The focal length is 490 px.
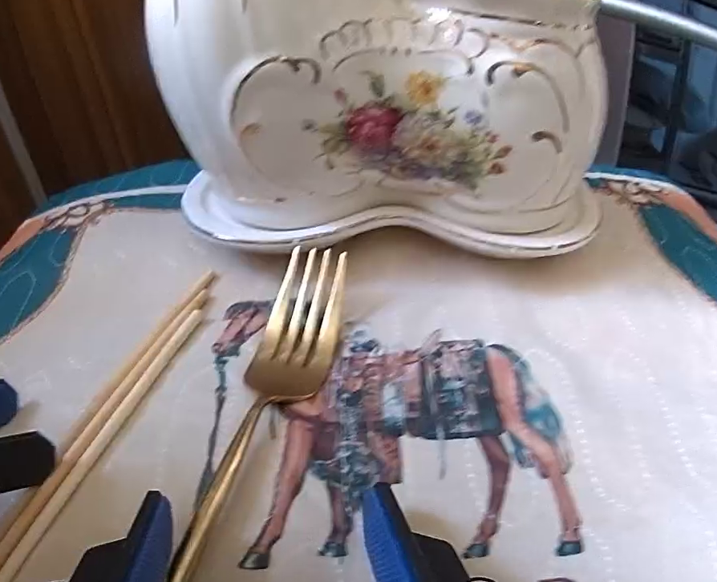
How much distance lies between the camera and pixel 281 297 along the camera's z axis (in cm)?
18.1

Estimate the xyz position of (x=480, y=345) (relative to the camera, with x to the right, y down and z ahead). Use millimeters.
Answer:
(43, 18, 169)

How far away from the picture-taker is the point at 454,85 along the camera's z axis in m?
0.149

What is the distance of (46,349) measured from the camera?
0.174 m

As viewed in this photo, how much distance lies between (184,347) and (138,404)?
0.029 meters

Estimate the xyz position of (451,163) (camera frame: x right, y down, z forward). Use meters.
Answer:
(0.034, -0.045, 0.170)

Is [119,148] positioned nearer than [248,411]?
No

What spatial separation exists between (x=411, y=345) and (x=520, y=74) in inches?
3.90

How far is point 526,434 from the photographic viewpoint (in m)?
0.142

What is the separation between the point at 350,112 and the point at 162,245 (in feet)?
0.384

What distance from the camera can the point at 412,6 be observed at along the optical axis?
0.475 ft

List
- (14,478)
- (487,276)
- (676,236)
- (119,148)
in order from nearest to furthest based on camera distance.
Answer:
(14,478) → (487,276) → (676,236) → (119,148)

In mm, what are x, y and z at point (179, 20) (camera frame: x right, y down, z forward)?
(-52, -91, 136)

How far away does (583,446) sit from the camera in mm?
137

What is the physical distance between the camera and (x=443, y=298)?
188mm

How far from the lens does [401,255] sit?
0.208m

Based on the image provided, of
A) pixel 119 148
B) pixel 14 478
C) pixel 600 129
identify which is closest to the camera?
pixel 14 478

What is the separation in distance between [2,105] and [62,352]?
1.543 ft

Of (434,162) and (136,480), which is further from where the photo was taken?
(434,162)

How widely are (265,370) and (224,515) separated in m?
0.053

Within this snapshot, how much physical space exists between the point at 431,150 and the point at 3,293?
21.0cm

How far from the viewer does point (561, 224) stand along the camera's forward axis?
0.187 m

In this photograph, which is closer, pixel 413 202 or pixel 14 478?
pixel 14 478
